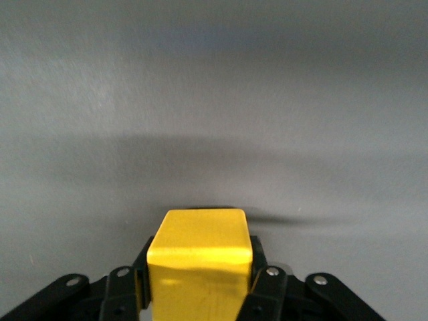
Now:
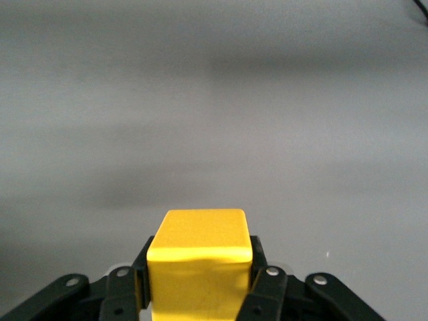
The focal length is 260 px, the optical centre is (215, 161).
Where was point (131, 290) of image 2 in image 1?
on the gripper
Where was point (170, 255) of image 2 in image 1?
moved
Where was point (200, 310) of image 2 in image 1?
moved
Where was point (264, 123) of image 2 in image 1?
[233, 175]
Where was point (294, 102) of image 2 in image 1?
[304, 136]
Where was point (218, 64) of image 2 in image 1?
[137, 34]
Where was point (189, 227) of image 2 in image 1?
moved
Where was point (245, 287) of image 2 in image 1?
moved
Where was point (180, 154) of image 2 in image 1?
[47, 222]
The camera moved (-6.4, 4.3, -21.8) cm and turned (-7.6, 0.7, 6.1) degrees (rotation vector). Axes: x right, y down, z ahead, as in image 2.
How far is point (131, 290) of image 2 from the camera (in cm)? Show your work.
In image 1: it moves with the camera, so can't triangulate
Depth ≈ 10.0 cm
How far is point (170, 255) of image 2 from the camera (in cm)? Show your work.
In image 1: it moved, so can't triangulate
Depth ≈ 11.7 cm
